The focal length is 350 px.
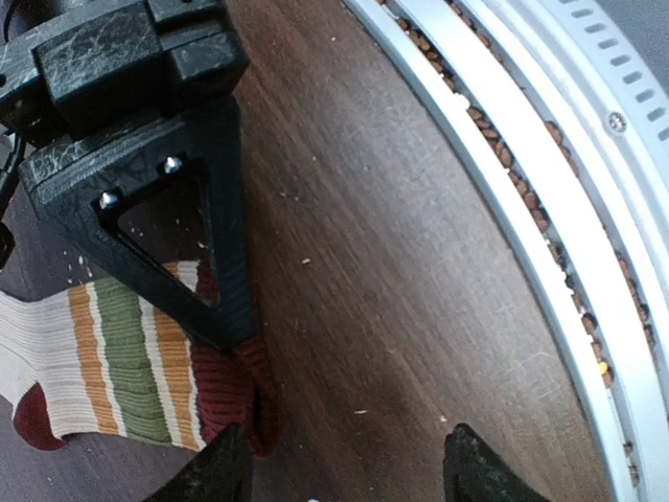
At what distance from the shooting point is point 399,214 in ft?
0.447

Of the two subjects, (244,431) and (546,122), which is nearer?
(244,431)

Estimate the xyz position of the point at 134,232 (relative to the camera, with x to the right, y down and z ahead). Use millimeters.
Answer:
(-101, -14, 150)

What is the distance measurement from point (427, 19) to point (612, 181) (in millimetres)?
115

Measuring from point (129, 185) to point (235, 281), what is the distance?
0.152 feet

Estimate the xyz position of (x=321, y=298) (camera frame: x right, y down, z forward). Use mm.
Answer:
(-9, 15, 138)

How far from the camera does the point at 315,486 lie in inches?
5.27

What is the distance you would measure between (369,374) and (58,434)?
0.190 meters

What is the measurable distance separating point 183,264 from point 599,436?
20.6 centimetres

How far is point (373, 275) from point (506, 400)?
7.6 centimetres

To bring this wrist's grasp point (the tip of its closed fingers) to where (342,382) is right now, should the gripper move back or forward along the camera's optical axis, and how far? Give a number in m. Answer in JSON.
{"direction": "forward", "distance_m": 0.042}

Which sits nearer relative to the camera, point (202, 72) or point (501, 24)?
point (202, 72)

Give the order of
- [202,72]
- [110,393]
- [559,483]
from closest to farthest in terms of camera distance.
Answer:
[202,72]
[559,483]
[110,393]

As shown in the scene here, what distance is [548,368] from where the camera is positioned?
0.412ft

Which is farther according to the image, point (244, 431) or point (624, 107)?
point (624, 107)

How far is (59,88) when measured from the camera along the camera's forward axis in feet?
0.167

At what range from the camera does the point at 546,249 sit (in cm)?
12.8

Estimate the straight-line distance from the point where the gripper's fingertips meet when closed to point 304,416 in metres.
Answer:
0.048

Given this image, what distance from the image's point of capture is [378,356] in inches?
5.28

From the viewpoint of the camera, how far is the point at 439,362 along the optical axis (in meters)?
0.131

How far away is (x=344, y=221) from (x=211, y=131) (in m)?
0.064

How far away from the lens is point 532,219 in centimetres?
13.0

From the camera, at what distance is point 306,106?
0.470ft

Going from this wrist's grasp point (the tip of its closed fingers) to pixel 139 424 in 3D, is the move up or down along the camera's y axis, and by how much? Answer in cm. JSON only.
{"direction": "down", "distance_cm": 2.6}

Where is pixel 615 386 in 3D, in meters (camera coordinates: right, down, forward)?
(0.123, 0.056, 0.120)

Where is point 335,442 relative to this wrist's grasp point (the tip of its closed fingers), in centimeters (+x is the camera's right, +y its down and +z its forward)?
(-0.5, 2.3, 4.1)

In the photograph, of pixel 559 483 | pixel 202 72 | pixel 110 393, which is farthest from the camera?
pixel 110 393
